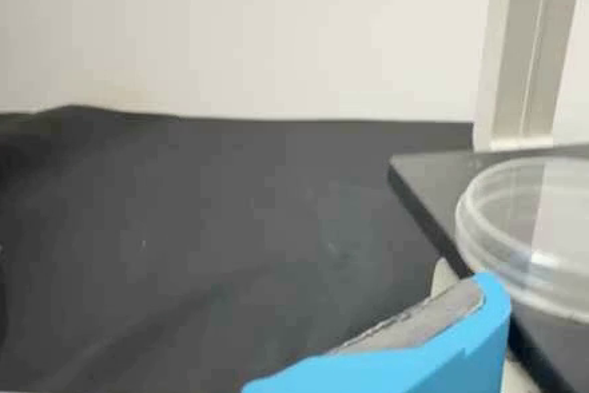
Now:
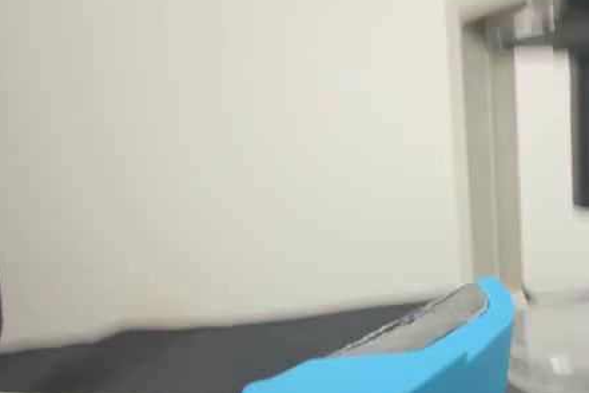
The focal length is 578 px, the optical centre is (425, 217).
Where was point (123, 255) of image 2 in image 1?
[71, 21]
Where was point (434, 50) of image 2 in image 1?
out of view
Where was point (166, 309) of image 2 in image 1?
[123, 91]
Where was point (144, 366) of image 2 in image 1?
[96, 151]
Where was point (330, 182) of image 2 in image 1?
out of view
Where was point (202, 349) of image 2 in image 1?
[162, 141]
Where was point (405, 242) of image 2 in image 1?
[398, 55]
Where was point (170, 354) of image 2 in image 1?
[126, 142]
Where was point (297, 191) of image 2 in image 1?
out of view
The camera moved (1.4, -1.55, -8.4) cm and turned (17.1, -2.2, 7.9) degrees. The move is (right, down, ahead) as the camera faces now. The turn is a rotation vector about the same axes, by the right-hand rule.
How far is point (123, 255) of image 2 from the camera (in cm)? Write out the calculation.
Same point in image 1: (71, 21)
Lens distortion: too large to triangulate
Depth by eye: about 103.3 cm
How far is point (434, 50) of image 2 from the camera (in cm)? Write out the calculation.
Same point in image 1: out of view, so can't triangulate
Depth by eye: about 100.5 cm
